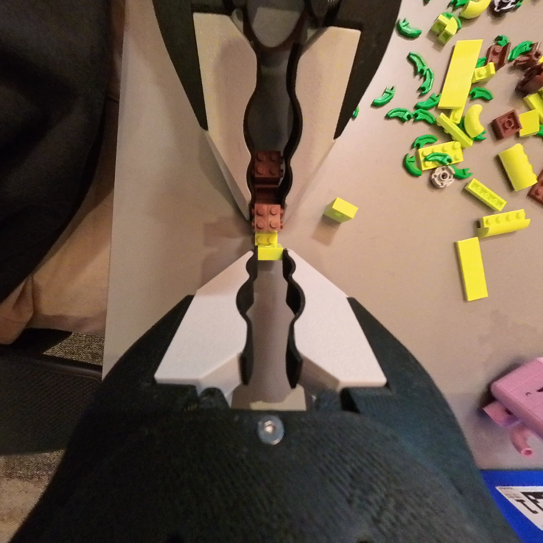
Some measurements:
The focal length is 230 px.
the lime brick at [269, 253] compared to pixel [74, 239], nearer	lime brick at [269, 253]
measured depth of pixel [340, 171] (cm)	17
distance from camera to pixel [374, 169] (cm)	17
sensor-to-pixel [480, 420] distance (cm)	19
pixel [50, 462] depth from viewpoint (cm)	85
